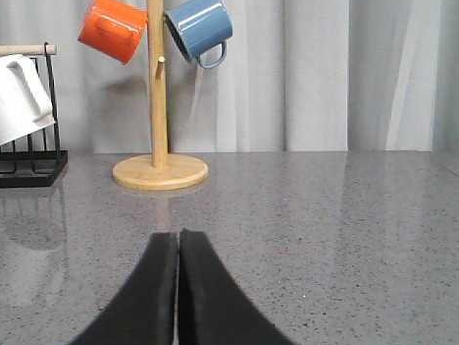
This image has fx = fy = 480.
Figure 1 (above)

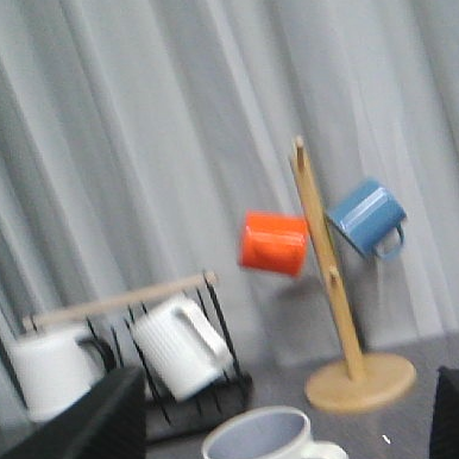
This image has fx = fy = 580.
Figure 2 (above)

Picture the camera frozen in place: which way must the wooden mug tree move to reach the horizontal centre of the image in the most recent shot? left
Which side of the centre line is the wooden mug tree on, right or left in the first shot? left
